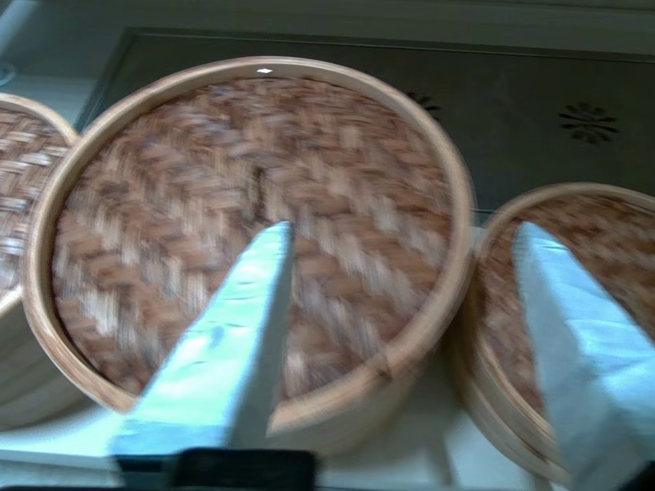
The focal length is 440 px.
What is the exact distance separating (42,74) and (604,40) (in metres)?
0.82

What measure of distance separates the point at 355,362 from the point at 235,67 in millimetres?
246

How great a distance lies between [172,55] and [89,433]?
531 mm

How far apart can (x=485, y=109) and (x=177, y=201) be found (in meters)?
0.48

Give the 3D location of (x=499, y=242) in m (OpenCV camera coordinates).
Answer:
(0.143, -0.003, 0.354)

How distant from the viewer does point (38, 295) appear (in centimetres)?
28.0

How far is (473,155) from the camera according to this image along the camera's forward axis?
1.930ft

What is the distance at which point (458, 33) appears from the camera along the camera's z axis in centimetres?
64.6

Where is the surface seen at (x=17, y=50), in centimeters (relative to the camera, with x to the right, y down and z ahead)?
(-46.3, -29.4, 69.6)

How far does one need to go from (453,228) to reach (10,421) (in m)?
0.40

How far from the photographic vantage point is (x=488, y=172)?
57.3cm

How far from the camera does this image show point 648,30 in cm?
59.4

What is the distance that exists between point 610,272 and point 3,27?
2.940 ft

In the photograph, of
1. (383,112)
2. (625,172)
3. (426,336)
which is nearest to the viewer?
(426,336)

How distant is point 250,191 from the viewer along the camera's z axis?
1.019ft

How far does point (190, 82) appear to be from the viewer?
34.9 cm

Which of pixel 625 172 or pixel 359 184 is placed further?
pixel 625 172

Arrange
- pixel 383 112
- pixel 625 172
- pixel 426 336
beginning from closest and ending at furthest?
pixel 426 336, pixel 383 112, pixel 625 172

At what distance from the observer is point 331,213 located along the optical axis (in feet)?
0.96

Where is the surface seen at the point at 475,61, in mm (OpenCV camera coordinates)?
(227, -284, 656)

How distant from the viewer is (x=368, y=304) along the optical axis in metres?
0.26

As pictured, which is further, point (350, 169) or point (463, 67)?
point (463, 67)
